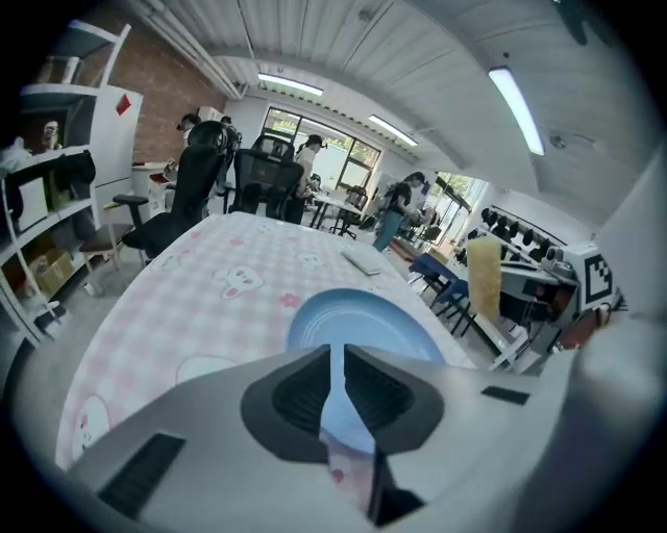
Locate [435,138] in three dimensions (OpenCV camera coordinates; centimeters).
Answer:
(206.1, -260.1, 229.4)

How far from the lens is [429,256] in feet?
6.12

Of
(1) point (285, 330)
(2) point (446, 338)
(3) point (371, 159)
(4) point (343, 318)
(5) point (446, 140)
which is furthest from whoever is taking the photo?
(3) point (371, 159)

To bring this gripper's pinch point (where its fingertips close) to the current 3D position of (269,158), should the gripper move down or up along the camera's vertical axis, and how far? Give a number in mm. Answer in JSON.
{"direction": "up", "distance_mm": 804}

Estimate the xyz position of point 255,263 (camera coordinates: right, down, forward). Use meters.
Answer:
(-0.161, -0.008, 0.309)

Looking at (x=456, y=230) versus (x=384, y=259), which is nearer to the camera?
(x=384, y=259)

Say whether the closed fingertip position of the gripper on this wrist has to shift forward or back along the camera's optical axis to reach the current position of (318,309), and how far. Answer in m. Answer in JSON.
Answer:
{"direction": "forward", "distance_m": 0.122}

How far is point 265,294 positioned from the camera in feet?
0.82

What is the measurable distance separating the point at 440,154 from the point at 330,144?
9.277 feet

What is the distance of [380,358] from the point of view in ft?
0.27

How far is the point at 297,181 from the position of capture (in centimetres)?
113.5

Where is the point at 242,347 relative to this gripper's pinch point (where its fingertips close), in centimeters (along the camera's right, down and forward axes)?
(-11.8, 4.4, 5.4)

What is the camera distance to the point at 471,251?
0.16m

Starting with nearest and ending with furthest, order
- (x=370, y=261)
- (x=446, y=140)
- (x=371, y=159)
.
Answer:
1. (x=370, y=261)
2. (x=446, y=140)
3. (x=371, y=159)

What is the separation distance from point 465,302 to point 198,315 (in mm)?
2170

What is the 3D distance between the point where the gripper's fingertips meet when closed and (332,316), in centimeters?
13.6

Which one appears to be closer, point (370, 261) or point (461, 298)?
point (370, 261)

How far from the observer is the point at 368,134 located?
11.371ft

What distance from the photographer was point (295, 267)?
352mm

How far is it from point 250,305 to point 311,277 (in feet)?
0.48

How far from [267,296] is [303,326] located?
9.1cm

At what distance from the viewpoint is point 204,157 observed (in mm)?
583

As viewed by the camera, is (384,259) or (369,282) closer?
(369,282)

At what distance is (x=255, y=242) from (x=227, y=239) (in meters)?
0.07

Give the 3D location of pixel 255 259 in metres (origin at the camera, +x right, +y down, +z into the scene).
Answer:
(-0.168, -0.017, 0.322)

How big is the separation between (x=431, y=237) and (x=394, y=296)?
4345mm

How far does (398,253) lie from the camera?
12.658 feet
